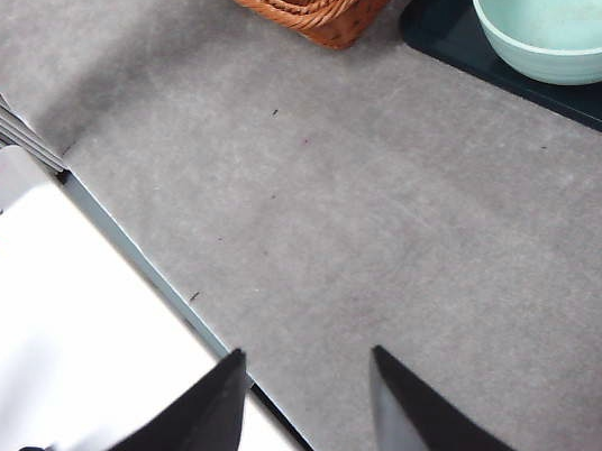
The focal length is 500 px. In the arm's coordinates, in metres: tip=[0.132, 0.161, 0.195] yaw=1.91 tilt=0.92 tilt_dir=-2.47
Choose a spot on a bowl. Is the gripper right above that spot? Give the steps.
Bowl: pixel (567, 30)
Where the gripper would land: (435, 444)
Gap right in the picture ≈ 0.115 m
Gap up in the picture ≈ 0.247 m
Picture right, in the arm's axes = (cos(yaw), sin(yaw)) = (cos(1.91), sin(1.91)) = (-0.333, 0.943)
Picture up, in the arm's axes = (-sin(yaw), cos(yaw)) = (-0.943, -0.333)
Move = gap right * picture right + gap up * picture up = 0.115 * (-0.333, 0.943) + 0.247 * (-0.943, -0.333) = (-0.271, 0.026) m
Target = tip + move = (0.132, 0.161) + (-0.271, 0.026) = (-0.139, 0.187) m
Length of the move = sqrt((-0.271)^2 + 0.026^2) = 0.272 m
Lined up (within 0.02 m)? 0.272 >= 0.02, so no
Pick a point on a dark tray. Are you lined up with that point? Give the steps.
Dark tray: pixel (439, 22)
Where the gripper would land: (435, 444)
Gap right in the picture ≈ 0.038 m
Gap up in the picture ≈ 0.285 m
Picture right, in the arm's axes = (cos(yaw), sin(yaw)) = (cos(1.91), sin(1.91)) = (-0.333, 0.943)
Picture up, in the arm's axes = (-sin(yaw), cos(yaw)) = (-0.943, -0.333)
Move = gap right * picture right + gap up * picture up = 0.038 * (-0.333, 0.943) + 0.285 * (-0.943, -0.333) = (-0.281, -0.059) m
Target = tip + move = (0.132, 0.161) + (-0.281, -0.059) = (-0.149, 0.102) m
Length of the move = sqrt((-0.281)^2 + (-0.059)^2) = 0.287 m
Lined up (within 0.02 m)? 0.287 >= 0.02, so no
